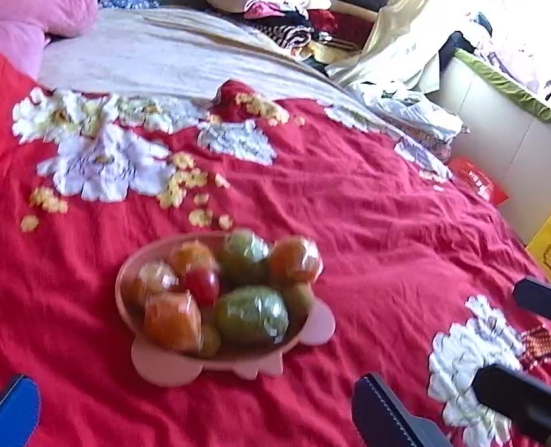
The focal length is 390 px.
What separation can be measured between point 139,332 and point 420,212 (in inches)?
15.69

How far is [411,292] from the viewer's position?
1.159 feet

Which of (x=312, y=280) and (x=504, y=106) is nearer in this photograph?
(x=312, y=280)

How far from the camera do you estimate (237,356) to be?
0.850 ft

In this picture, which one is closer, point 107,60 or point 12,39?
point 12,39

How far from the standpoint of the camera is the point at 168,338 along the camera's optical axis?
0.23 metres

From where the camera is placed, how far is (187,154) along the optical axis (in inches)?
17.71

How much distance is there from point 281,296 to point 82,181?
233 mm

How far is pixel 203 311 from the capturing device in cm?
27.2

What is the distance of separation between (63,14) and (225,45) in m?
0.47

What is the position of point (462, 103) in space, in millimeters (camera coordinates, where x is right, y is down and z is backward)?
(995, -637, -1804)

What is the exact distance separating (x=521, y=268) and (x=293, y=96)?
22.43 inches

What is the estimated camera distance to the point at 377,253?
41.3cm

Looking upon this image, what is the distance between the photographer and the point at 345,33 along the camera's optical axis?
1.75 metres

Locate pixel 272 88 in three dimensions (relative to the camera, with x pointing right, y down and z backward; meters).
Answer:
(0.004, -0.301, -0.835)

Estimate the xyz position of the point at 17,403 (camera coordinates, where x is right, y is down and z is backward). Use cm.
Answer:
(-6.7, 4.7, -7.8)

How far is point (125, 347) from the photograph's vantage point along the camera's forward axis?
237mm

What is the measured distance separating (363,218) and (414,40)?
1562mm

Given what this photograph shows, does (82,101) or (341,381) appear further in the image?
(82,101)

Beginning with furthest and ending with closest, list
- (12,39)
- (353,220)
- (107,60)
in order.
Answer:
1. (107,60)
2. (12,39)
3. (353,220)

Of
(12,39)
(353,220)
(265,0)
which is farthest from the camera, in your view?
(265,0)

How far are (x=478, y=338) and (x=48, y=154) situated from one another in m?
0.51

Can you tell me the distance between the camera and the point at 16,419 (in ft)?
0.25
